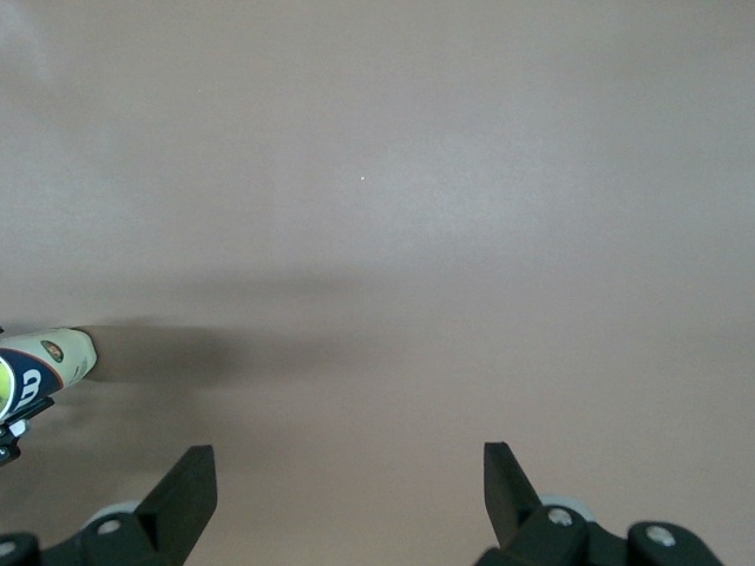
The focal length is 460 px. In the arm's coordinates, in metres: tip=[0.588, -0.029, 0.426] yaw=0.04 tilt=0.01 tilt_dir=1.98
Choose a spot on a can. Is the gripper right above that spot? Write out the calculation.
Can: pixel (35, 375)
Where the gripper would land: (370, 296)
Offset right in the image ~ -0.328 m
Offset up in the image ~ -0.053 m
Image right, in the arm's axes = (cos(yaw), sin(yaw)) = (cos(0.04), sin(0.04)) = (0.999, 0.040)
Image up, in the arm's axes = (-sin(yaw), cos(yaw)) = (-0.040, 0.999)
Move = offset right * image right + offset up * image up = -0.328 * (0.999, 0.040) + (-0.053) * (-0.040, 0.999) = (-0.326, -0.066) m
New position = tip + move = (0.588, -0.029) + (-0.326, -0.066) = (0.262, -0.095) m
Distance to move = sqrt((-0.326)**2 + (-0.066)**2) = 0.333 m
Lined up (within 0.02 m)? 0.333 >= 0.02, so no
